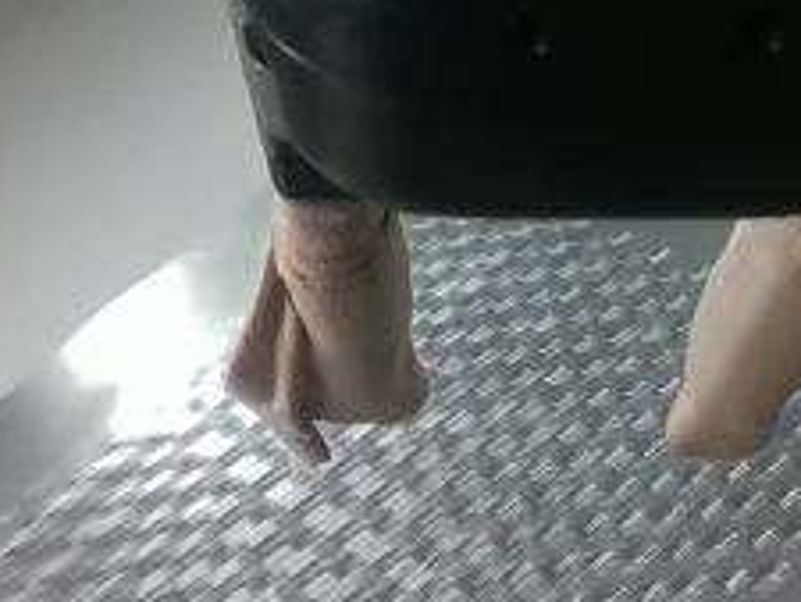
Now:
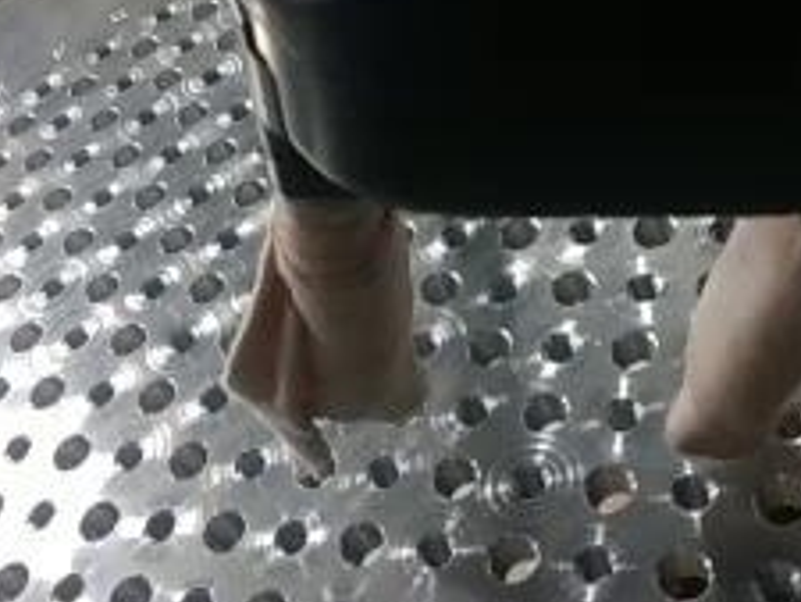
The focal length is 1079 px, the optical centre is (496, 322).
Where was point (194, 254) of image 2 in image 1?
out of view
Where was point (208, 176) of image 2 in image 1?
out of view
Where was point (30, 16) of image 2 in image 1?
out of view
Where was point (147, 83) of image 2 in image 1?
out of view
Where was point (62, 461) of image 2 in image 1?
out of view
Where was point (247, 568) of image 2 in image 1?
out of view
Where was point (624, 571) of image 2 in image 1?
out of view
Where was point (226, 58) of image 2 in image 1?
out of view
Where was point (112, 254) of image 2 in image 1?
out of view
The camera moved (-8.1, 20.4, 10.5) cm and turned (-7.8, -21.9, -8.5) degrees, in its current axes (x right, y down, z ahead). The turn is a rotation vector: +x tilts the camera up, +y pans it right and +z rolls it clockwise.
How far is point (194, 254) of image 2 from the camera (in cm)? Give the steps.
Same point in image 1: out of view, so can't triangulate
Estimated depth ~ 24.8 cm
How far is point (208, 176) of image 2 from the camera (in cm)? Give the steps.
Same point in image 1: out of view, so can't triangulate
Estimated depth ~ 26.4 cm
